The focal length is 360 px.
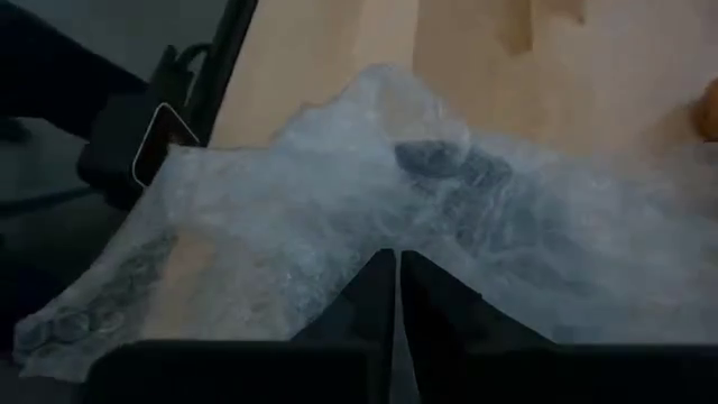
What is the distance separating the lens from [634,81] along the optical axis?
244mm

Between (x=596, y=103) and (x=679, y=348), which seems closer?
(x=679, y=348)

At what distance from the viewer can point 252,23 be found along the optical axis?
0.814 ft

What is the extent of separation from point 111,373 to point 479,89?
24.3 cm

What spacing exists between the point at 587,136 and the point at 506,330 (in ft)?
0.698

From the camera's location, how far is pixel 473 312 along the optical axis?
0.067 meters

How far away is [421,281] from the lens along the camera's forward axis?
0.272 feet

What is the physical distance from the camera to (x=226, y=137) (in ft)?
0.706

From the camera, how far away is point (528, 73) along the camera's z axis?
0.242 m

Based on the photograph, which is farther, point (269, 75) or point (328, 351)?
point (269, 75)

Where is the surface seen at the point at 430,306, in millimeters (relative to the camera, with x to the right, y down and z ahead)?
(14, 21, 74)

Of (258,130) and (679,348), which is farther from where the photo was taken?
(258,130)

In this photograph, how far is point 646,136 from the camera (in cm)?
22.8

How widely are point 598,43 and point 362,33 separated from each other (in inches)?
6.57

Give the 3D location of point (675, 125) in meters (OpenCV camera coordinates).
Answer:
(0.204, -0.051, 0.232)

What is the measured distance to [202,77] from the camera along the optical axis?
0.752 ft

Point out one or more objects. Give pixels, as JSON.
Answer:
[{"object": "sheet", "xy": [393, 240]}]

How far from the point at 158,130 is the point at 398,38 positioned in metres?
0.164
